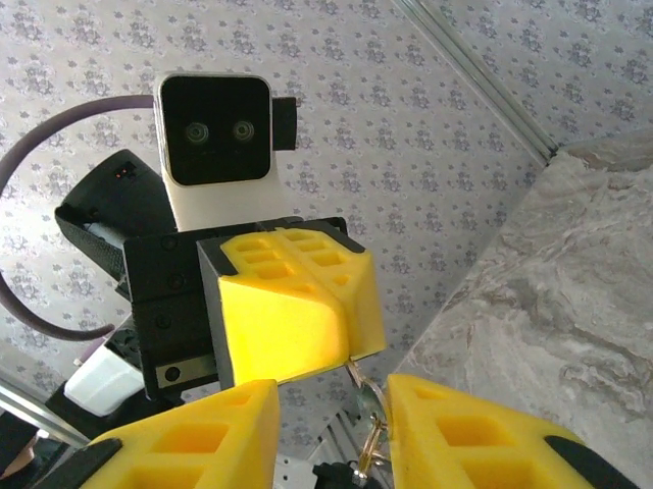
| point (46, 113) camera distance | 0.666 meters |
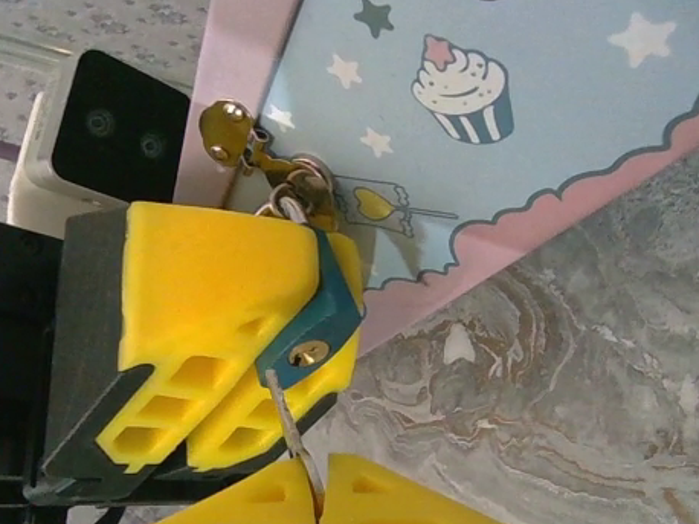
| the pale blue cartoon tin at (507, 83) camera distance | 0.087 meters |
